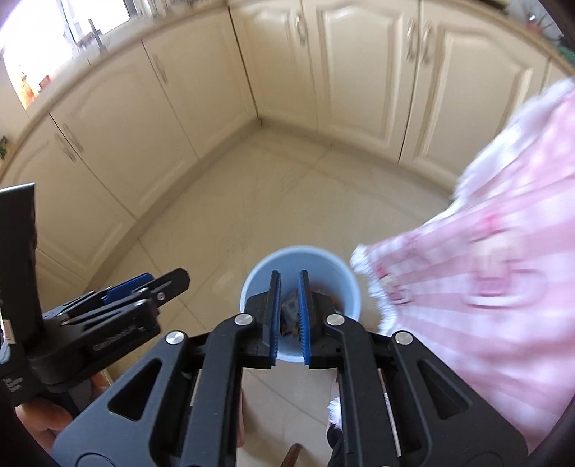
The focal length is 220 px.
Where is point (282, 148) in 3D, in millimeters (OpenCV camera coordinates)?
(-35, -371, 1078)

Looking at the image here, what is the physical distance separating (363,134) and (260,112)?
61.4 cm

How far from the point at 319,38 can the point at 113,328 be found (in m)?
0.889

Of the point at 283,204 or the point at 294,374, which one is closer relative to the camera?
the point at 294,374

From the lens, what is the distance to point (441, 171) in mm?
680

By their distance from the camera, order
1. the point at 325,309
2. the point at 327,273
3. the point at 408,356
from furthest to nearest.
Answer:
the point at 327,273 → the point at 325,309 → the point at 408,356

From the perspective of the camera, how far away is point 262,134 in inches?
46.40

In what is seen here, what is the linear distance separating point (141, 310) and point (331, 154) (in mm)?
1019

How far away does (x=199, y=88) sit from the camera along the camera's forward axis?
2.609 feet

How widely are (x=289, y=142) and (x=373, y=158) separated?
442 millimetres

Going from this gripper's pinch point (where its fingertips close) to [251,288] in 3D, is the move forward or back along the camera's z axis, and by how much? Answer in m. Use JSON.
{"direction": "forward", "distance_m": 0.323}

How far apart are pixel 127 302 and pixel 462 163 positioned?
0.900 meters

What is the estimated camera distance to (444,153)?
62.2 centimetres

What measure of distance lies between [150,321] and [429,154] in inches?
34.85

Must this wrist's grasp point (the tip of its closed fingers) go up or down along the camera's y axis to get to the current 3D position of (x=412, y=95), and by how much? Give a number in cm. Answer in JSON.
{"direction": "up", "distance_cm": 44.9}

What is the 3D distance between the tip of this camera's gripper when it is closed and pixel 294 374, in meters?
0.572

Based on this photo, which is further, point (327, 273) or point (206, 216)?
point (206, 216)

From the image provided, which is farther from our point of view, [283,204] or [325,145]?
[325,145]

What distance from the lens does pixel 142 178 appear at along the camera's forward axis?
798 millimetres

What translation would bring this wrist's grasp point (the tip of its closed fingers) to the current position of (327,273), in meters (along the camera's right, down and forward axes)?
(0.093, 0.092, 0.402)

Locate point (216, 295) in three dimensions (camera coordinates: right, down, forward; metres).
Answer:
(-0.250, 0.255, 0.706)

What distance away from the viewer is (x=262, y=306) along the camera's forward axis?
0.090 m

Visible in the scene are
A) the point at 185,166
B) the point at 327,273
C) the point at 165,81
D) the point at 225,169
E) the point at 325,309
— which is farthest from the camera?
the point at 225,169

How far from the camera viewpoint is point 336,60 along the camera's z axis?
62.7 centimetres

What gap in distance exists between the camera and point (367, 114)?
74.0 cm

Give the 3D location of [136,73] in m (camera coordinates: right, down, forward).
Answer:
(-0.565, -0.547, 0.529)

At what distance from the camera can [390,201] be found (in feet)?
2.641
